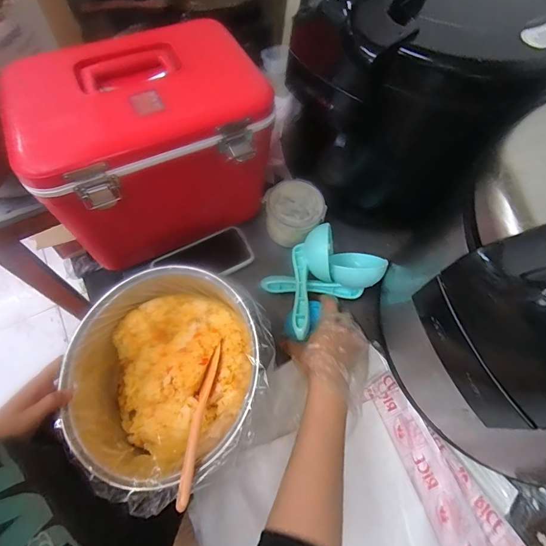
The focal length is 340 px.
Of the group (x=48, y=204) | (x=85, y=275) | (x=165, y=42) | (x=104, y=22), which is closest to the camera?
(x=48, y=204)

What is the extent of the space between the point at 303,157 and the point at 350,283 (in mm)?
238

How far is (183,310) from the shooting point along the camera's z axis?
1.651ft

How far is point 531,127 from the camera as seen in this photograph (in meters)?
0.320

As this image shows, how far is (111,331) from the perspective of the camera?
46.9cm

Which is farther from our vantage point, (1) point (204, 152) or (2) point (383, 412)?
(2) point (383, 412)

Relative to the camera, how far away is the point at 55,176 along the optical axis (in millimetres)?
344

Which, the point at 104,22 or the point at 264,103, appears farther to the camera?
the point at 104,22

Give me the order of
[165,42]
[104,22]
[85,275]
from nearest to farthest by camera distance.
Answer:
[165,42]
[104,22]
[85,275]

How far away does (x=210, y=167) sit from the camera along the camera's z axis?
0.430 meters

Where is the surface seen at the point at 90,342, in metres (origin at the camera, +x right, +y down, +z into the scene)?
(-0.235, 0.086, 0.441)

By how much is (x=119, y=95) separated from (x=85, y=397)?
37.5 cm

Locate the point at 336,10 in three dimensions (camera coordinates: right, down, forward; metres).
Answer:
(0.065, -0.270, 0.316)

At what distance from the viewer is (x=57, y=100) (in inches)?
14.78

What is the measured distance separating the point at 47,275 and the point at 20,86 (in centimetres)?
55.3

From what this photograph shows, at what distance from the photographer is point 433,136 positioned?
47.9 centimetres

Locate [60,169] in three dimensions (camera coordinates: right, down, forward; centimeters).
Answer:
(-23.2, -11.3, 34.4)

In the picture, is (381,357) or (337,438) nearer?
(337,438)

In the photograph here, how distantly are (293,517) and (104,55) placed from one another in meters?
0.577

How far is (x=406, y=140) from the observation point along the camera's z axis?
20.00 inches

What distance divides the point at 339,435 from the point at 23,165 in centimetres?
45.5

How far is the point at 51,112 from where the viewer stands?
1.211 ft

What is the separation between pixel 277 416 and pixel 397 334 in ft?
0.703
